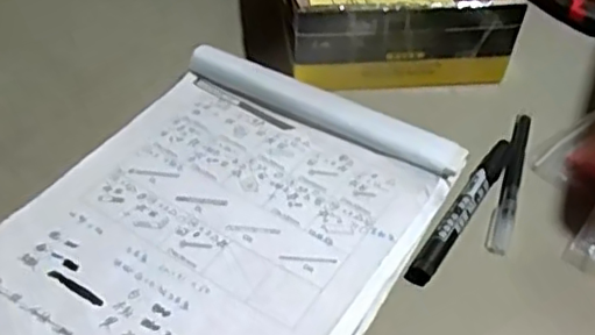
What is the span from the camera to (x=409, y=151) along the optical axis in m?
0.492

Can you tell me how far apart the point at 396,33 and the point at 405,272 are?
185 mm

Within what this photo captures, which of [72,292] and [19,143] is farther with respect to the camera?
[19,143]

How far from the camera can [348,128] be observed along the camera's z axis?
1.668 feet

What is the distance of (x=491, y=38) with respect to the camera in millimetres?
536

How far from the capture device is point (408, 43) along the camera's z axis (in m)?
0.530

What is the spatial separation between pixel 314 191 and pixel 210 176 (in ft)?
0.238

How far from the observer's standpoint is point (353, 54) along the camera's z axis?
530mm

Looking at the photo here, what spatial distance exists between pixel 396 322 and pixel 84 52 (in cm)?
37.0

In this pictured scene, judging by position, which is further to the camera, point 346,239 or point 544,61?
point 544,61

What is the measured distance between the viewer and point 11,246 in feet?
1.389

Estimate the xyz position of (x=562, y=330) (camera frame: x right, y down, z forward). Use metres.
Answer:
(0.157, 0.098, 0.420)

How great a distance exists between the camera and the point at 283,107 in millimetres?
521

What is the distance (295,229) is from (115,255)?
0.114m

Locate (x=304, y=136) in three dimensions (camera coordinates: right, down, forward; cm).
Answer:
(0.4, -2.2, 50.3)

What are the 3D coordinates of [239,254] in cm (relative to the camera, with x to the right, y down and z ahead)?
(-3.7, 5.5, 43.6)

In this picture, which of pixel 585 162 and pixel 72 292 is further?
pixel 585 162

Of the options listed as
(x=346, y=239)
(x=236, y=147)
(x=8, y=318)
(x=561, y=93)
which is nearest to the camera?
(x=8, y=318)

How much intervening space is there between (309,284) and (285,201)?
0.216 feet

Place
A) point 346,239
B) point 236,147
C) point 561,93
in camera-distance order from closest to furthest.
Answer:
point 346,239 < point 236,147 < point 561,93

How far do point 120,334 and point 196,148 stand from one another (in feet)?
0.494

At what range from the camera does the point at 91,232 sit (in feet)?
1.438

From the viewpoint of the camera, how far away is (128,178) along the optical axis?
1.541ft
